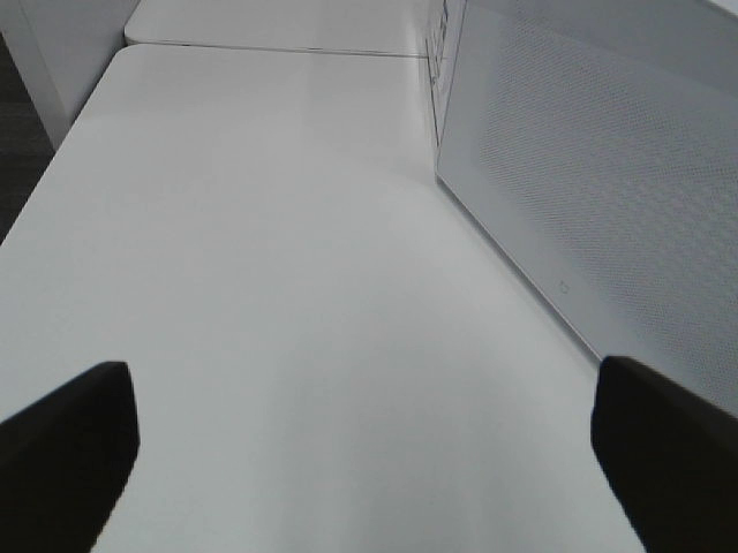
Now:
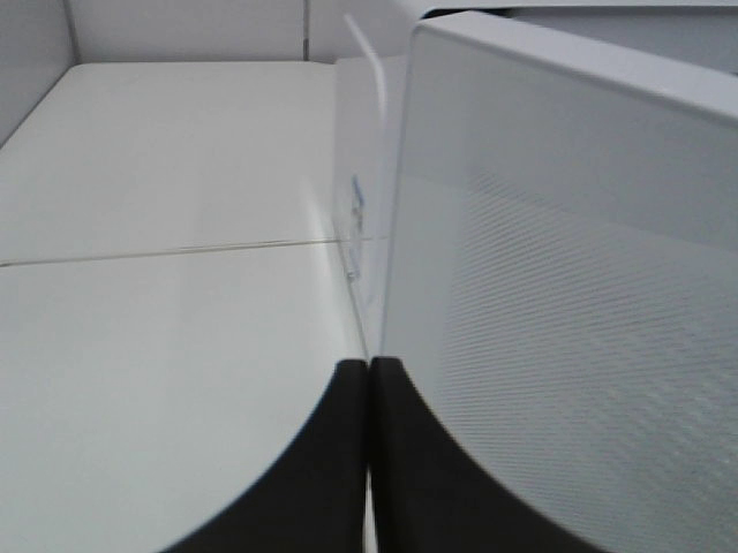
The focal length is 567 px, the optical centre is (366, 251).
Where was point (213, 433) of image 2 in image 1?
[331, 166]
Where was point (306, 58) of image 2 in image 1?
out of view
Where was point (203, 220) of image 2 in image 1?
[324, 31]
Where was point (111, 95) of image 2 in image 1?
out of view
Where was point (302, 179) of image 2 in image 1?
[404, 5]
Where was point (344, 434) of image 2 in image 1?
on the gripper
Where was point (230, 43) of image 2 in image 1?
out of view
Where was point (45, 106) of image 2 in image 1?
out of view
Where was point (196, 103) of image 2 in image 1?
out of view
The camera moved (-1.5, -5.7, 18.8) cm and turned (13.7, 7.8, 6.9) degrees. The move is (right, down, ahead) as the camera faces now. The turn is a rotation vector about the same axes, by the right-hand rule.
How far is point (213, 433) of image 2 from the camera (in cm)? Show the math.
In image 1: (331, 166)
Lens distortion: small
With the camera's turn undone = (331, 166) rotated by (-13.7, -7.8, -6.9) degrees = (251, 312)
Parallax in y = 312 - 433 = -121 px
Pixels from centre = 312 - 251 = 61 px
Depth = (focal length × move down - pixels from centre × move ahead) / parallax = (567 × (-5.7) - 61 × 18.8) / (-121) = (-3231.9 - 1146.8) / (-121) = -4378.7 / (-121) = 36.2 cm
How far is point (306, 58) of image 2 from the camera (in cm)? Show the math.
In image 1: out of view, so can't triangulate
Estimated depth ≈ 99.9 cm
